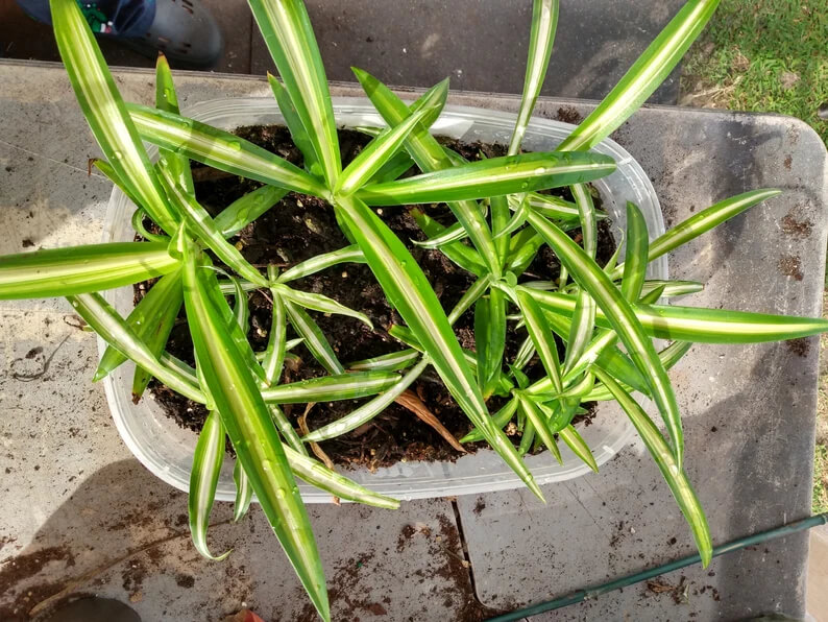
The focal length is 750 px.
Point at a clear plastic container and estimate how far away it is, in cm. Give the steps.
Pixel: (399, 478)
Edge pixels: (112, 407), (662, 228)
Size in the image = √((662 - 112)² + (407 - 228)²) = 578 px
Physical size ≈ 38.4 cm
Distance from the camera = focal length · physical size / size in the image = 750 · 38.4 / 578 = 49.8 cm
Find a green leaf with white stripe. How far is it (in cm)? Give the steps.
Pixel: (250, 425)
Edge pixels: (185, 240), (329, 619)
Size in the image = √((329 - 185)² + (619 - 240)²) = 405 px
Physical size ≈ 18.0 cm
Distance from the camera = focal length · physical size / size in the image = 750 · 18.0 / 405 = 33.3 cm
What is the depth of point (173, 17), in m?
0.569
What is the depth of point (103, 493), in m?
0.548
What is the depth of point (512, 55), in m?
0.665
